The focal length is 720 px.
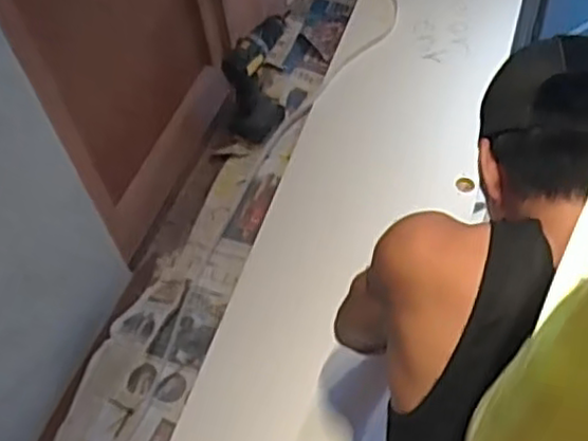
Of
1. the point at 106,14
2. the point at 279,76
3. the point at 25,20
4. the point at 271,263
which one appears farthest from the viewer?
the point at 279,76

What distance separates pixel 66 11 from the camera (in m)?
0.96

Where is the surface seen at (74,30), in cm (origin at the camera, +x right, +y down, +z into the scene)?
(-29.5, -25.6, 98.9)

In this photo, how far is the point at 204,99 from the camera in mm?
1288

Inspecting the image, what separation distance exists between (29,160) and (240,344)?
0.41 metres

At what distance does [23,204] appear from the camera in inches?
37.35

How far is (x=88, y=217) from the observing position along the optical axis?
1.06 meters

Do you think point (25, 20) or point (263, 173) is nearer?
point (25, 20)

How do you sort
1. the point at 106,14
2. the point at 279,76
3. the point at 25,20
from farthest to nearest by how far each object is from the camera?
1. the point at 279,76
2. the point at 106,14
3. the point at 25,20

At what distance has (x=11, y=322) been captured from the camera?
96.9cm

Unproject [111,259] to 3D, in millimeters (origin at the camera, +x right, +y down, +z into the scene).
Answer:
(-282, 61, 1130)

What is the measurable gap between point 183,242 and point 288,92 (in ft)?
1.27

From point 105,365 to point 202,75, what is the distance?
0.52 metres

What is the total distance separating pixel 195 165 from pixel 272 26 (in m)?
0.28

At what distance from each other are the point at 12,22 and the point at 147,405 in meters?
0.56

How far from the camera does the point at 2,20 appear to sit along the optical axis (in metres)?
0.85

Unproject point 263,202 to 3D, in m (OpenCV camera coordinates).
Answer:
(-0.052, -0.031, 1.257)

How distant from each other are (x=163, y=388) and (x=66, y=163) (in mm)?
359

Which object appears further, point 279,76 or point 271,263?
point 279,76

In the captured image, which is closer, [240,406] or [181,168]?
[240,406]

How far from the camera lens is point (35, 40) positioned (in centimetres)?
92.2

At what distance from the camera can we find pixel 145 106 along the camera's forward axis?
117.7cm

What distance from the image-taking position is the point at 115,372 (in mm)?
1096
